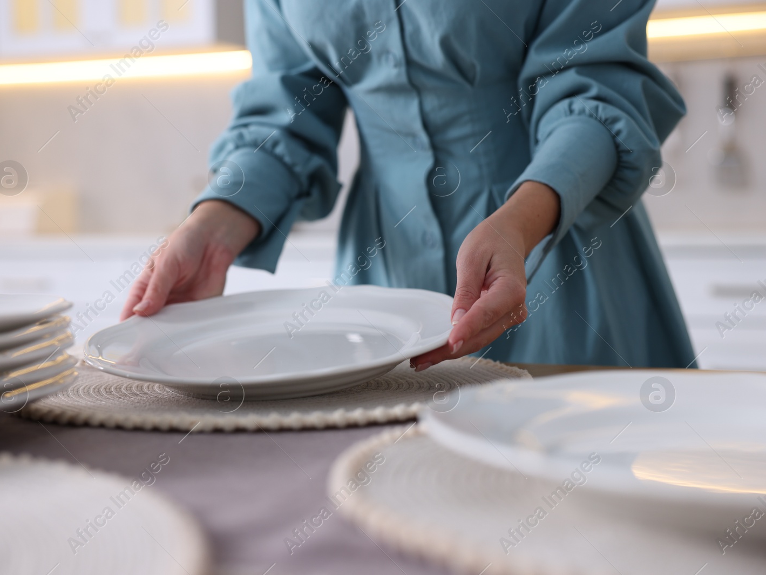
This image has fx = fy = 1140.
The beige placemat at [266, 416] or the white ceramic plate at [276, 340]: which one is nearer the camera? The beige placemat is closer to the camera.
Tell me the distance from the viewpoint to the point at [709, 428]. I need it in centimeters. Close to 67.3 cm.
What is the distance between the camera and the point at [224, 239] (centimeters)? 114.0 cm or so.
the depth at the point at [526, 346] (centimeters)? About 124.8 cm from the camera.
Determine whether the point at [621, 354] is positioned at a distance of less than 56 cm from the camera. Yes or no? No
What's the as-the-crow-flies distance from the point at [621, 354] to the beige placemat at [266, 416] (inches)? About 23.6 in apart.
